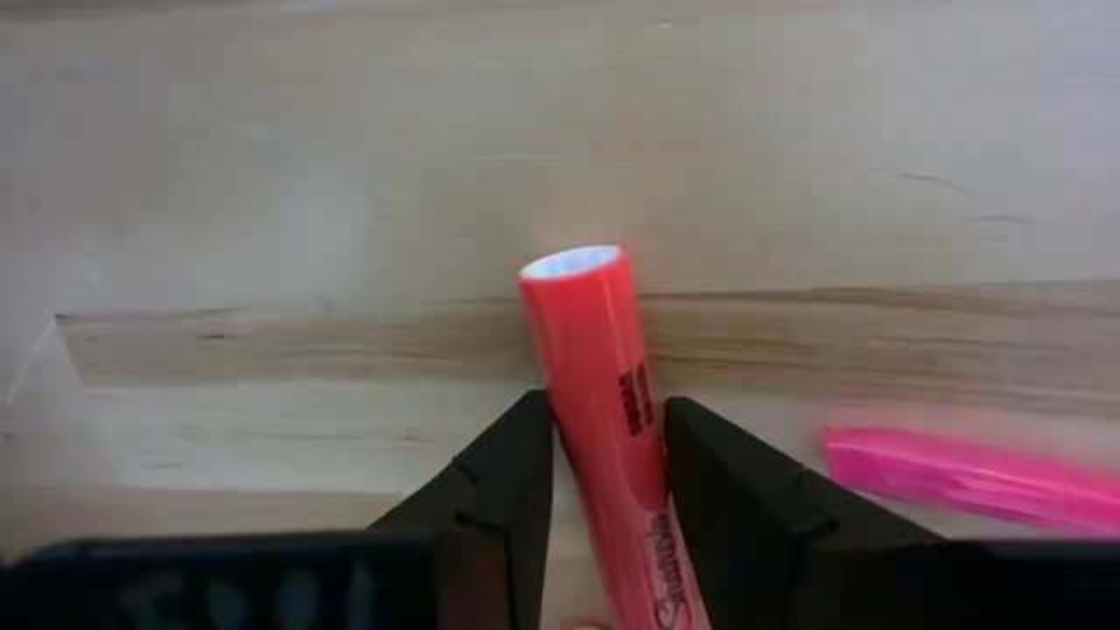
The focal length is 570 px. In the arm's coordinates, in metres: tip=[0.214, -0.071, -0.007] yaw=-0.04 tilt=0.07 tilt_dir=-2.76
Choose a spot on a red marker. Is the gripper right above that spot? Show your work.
Red marker: pixel (595, 375)
Going straight down, the gripper lands at: (617, 418)
Error right in the image ≈ -0.005 m
Error up in the image ≈ 0.016 m
Image right, in the arm's axes = (cos(yaw), sin(yaw)) = (cos(-0.04), sin(-0.04)) = (0.999, -0.040)
Image up, in the arm's axes = (-sin(yaw), cos(yaw)) = (0.040, 0.999)
Move = error right × image right + error up × image up = -0.005 × (0.999, -0.040) + 0.016 × (0.040, 0.999) = (-0.004, 0.016) m
New position = tip + move = (0.214, -0.071) + (-0.004, 0.016) = (0.210, -0.055) m
Length of the move = √((-0.004)² + 0.016²) = 0.016 m
Lined up (within 0.02 m)? 0.016 < 0.02, so yes
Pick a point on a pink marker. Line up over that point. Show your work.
Pink marker: pixel (980, 476)
Going straight down, the gripper lands at: (617, 418)
Error right in the image ≈ 0.060 m
Error up in the image ≈ -0.002 m
Image right, in the arm's axes = (cos(yaw), sin(yaw)) = (cos(-0.04), sin(-0.04)) = (0.999, -0.040)
Image up, in the arm's axes = (-sin(yaw), cos(yaw)) = (0.040, 0.999)
Move = error right × image right + error up × image up = 0.060 × (0.999, -0.040) + (-0.002) × (0.040, 0.999) = (0.060, -0.004) m
New position = tip + move = (0.214, -0.071) + (0.060, -0.004) = (0.274, -0.075) m
Length of the move = √(0.060² + (-0.004)²) = 0.060 m
Already lined up (within 0.02 m)? 0.060 ≥ 0.02, so no
